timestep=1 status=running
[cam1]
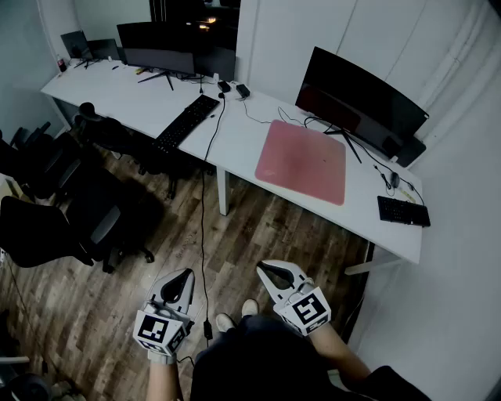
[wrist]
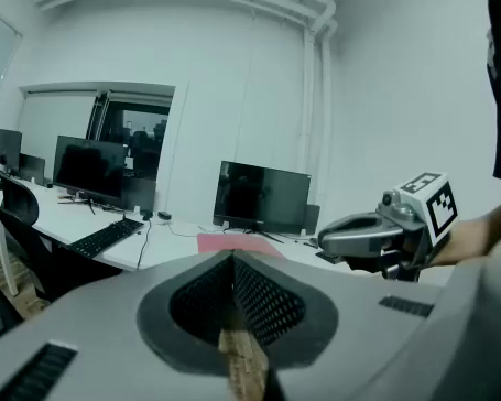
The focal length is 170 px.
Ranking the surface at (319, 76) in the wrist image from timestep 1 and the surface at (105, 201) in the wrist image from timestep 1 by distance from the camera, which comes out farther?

The surface at (319, 76) in the wrist image from timestep 1.

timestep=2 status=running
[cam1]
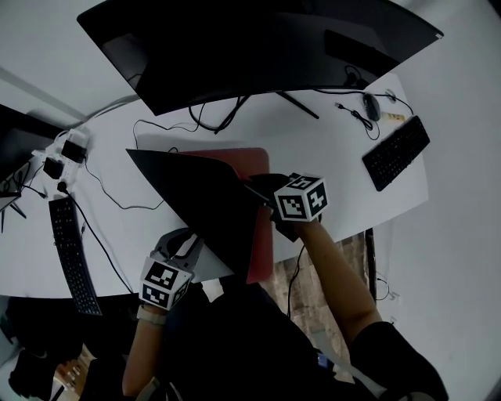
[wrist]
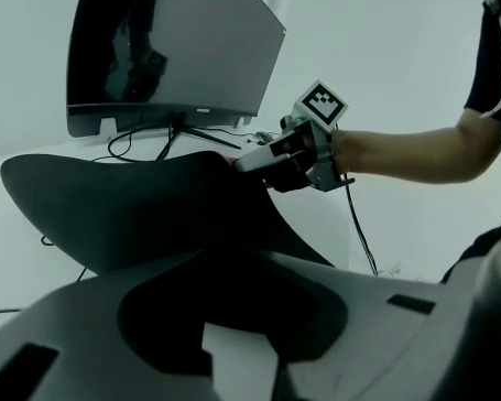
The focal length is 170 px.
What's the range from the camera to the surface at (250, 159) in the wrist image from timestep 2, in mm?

231 mm.

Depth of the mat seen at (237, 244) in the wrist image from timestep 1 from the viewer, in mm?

969 mm.

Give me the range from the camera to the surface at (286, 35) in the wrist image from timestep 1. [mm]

1166 mm.

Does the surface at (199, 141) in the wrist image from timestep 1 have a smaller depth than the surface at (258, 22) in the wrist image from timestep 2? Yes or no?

No.

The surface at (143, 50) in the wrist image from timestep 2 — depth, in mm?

176 mm.

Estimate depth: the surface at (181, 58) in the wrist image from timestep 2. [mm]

243 mm.

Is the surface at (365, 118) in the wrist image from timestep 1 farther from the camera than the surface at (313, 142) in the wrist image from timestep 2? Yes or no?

Yes.

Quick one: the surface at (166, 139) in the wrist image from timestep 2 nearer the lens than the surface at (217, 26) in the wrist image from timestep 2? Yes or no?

No.

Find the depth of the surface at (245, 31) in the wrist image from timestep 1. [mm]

1076 mm.

